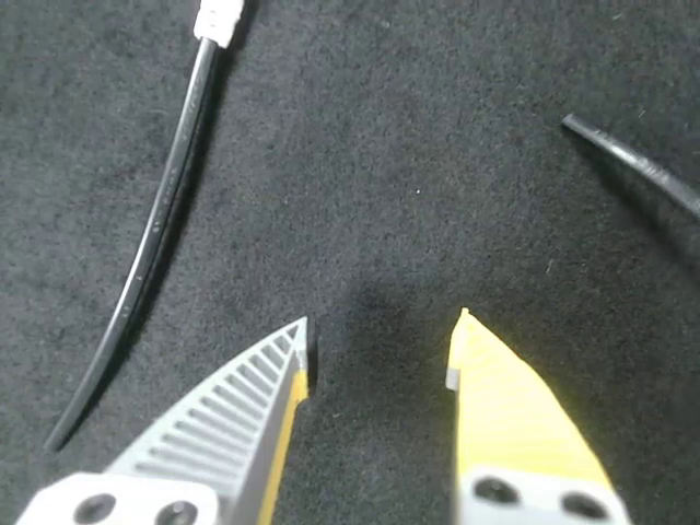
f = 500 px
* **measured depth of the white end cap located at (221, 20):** 142 millimeters
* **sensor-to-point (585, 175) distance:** 150 millimeters
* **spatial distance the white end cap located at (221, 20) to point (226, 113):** 25 millimeters
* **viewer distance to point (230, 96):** 147 millimeters
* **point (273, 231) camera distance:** 149 millimeters
